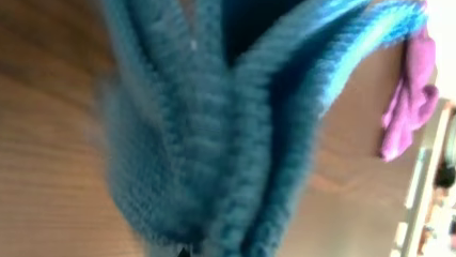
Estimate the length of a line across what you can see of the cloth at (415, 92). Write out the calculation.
Real size ≈ 19.3 cm
Opposite edges: (393, 158), (433, 41)
Size in the image = √((433 - 393)² + (158 - 41)²) = 124 px
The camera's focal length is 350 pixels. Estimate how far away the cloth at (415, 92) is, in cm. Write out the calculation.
Depth = focal length × real size / size in the image = 350 × 19.3 / 124 = 54.5 cm
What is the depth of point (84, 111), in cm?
15.2
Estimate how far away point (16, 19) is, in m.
0.12
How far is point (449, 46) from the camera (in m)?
0.78
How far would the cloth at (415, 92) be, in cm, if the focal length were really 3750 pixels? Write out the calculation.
Depth = focal length × real size / size in the image = 3750 × 19.3 / 124 = 583.7 cm
